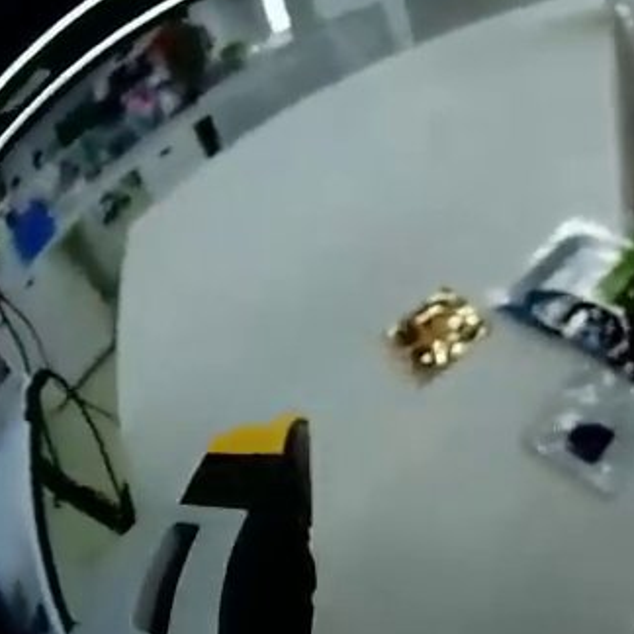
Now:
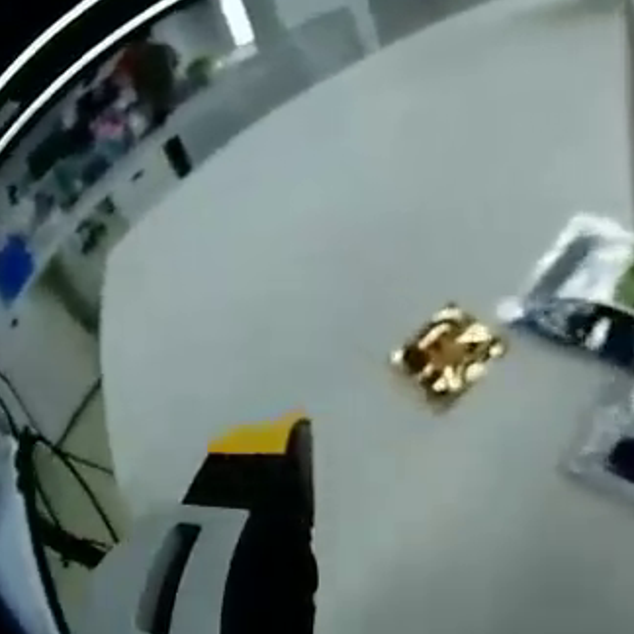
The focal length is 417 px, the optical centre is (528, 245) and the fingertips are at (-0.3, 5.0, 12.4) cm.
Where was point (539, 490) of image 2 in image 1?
[504, 465]
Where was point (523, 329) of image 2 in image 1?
[508, 314]
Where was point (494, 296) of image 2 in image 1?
[485, 284]
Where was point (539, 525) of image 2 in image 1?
[498, 494]
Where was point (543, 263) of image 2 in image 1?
[533, 257]
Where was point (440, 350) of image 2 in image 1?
[431, 328]
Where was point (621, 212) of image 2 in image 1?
[609, 215]
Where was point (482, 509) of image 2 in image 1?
[450, 475]
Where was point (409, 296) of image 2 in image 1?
[409, 280]
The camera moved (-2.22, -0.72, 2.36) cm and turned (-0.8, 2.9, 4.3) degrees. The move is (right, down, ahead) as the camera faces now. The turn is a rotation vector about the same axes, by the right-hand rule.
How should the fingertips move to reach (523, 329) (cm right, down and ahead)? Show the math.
Match in image 1: (508, 314)
Lens distortion: small
Without the rotation = (508, 314) rotated by (0.8, -2.9, -4.3) degrees = (492, 310)
Parallax in x = 492 − 523 = -31 px
Pixels from centre = 492 − 528 = -36 px
Depth = (focal length × move right − pixels from centre × move ahead) ÷ parallax = (417 × (-2.22) − (-36) × 2.36) ÷ (-31) = (-925.74 − (-84.96)) ÷ (-31) = -840.78 ÷ (-31) = 27.1 cm
Right of the camera = (x − centre x) × depth ÷ focal length = (523 − 528) × 27.1 ÷ 417 = -0.3 cm
Down from the camera = (y − centre y) × depth ÷ focal length = (329 − 245) × 27.1 ÷ 417 = 5.5 cm
From the fingertips = (right, down, depth) − fingertips = (-0.3, 5.5, 27.1) − (-0.3, 5.0, 12.4) = (0.0, 0.5, 14.7) cm
Between the fingers? no
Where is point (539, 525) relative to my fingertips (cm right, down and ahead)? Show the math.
Match in image 1: (498, 494)
Lens distortion: too large to triangulate
Depth by eye ≈ 17.3 cm
Right of the camera ≈ 0.5 cm
Down from the camera ≈ 13.9 cm
From the fingertips = (right, down, depth) − fingertips = (0.5, 13.9, 17.3) − (-0.3, 5.0, 12.4) = (0.8, 8.9, 4.9) cm
Between the fingers? no
